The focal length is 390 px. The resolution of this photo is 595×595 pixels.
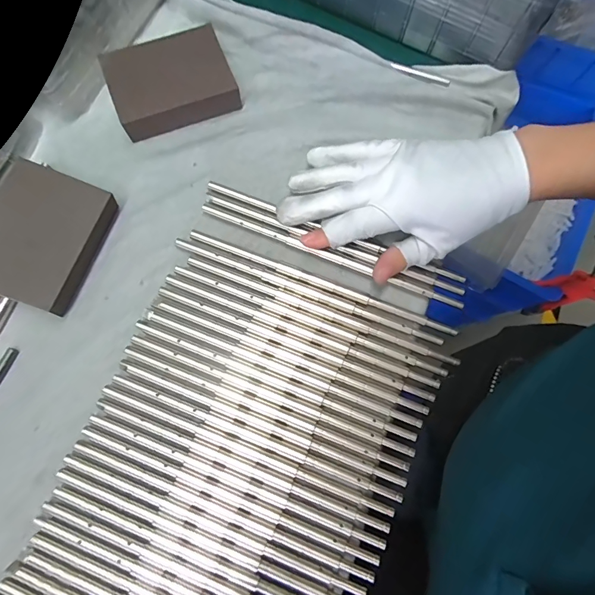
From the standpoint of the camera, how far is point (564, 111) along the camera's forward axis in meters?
1.057

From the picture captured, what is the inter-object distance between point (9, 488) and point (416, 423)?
280 millimetres

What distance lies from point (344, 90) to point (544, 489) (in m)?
0.314

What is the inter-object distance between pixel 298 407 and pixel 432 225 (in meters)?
0.157

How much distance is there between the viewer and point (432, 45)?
343 mm

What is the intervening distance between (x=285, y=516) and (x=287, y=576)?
0.113 ft

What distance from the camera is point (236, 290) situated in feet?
0.973

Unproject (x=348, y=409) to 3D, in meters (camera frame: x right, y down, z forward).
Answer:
(0.036, 0.079, 0.278)

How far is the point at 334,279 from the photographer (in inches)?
11.89

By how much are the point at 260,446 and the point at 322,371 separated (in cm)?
6.7

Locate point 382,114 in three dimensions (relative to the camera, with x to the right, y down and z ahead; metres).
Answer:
(0.072, -0.154, 0.331)

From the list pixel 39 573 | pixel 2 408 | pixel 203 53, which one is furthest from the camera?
pixel 203 53

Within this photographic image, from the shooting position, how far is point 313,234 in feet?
0.977

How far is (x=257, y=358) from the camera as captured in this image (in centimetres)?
28.4

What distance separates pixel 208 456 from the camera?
268 millimetres

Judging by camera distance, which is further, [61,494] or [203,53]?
[203,53]

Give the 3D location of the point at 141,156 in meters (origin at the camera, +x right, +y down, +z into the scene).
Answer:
(-0.129, -0.116, 0.325)

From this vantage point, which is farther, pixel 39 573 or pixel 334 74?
pixel 334 74

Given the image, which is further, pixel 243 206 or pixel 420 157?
pixel 243 206

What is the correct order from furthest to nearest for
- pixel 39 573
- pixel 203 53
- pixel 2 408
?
pixel 203 53, pixel 2 408, pixel 39 573

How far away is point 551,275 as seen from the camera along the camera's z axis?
690 mm

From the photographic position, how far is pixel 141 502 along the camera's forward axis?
10.26 inches

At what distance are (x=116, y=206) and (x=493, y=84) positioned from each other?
1.088 feet
